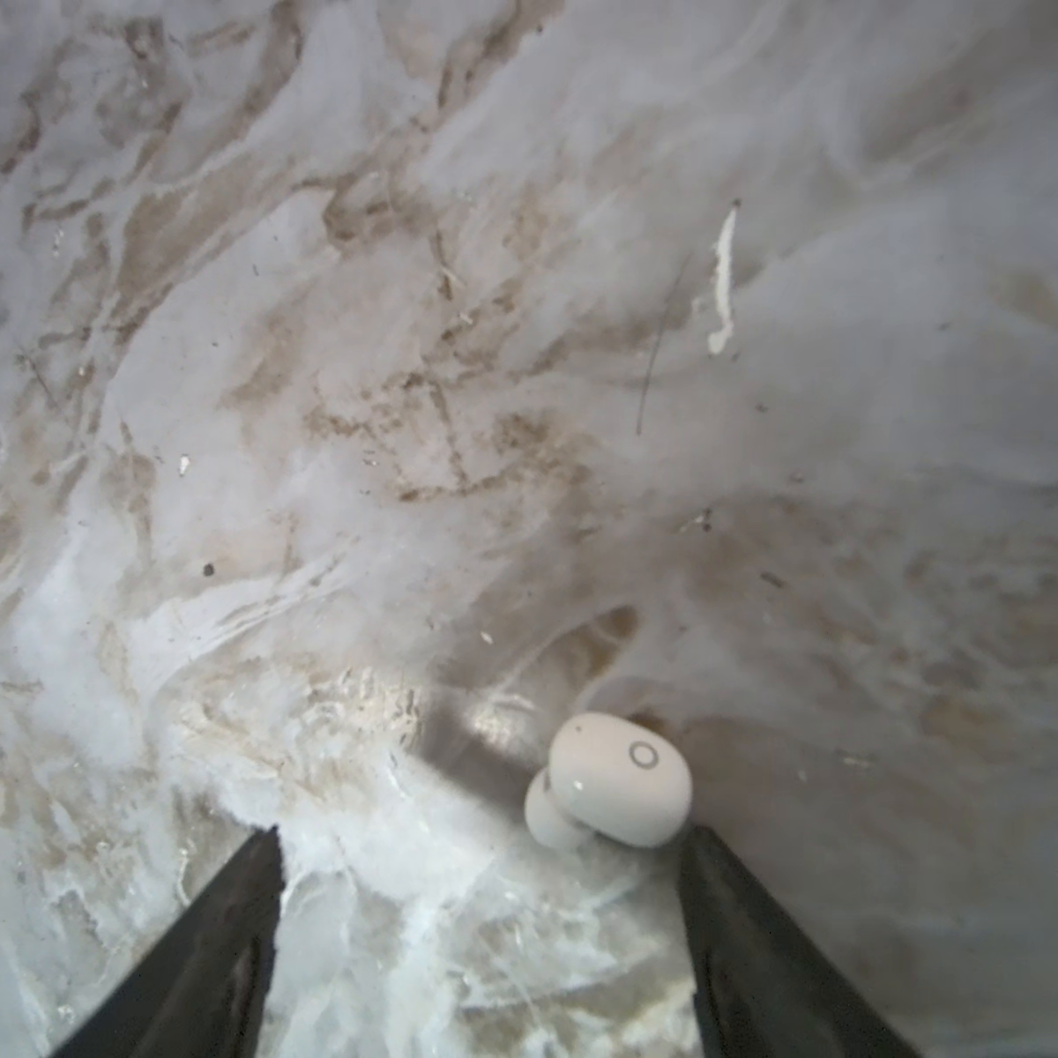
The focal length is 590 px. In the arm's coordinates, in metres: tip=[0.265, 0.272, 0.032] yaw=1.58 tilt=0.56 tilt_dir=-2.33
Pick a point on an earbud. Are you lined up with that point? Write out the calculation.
Earbud: at (614, 784)
Going straight down, the gripper lands at: (509, 811)
Error right in the image ≈ 0.020 m
Error up in the image ≈ 0.012 m
Image right, in the arm's axes = (cos(yaw), sin(yaw)) = (cos(1.58), sin(1.58)) = (-0.009, 1.000)
Image up, in the arm's axes = (-sin(yaw), cos(yaw)) = (-1.000, -0.009)
Move = error right * image right + error up * image up = 0.020 * (-0.009, 1.000) + 0.012 * (-1.000, -0.009) = (-0.012, 0.020) m
Goal = tip + move = (0.265, 0.272) + (-0.012, 0.020) = (0.253, 0.292) m
Distance to move = sqrt((-0.012)^2 + 0.020^2) = 0.023 m
Lined up (within 0.02 m)? 0.023 >= 0.02, so no
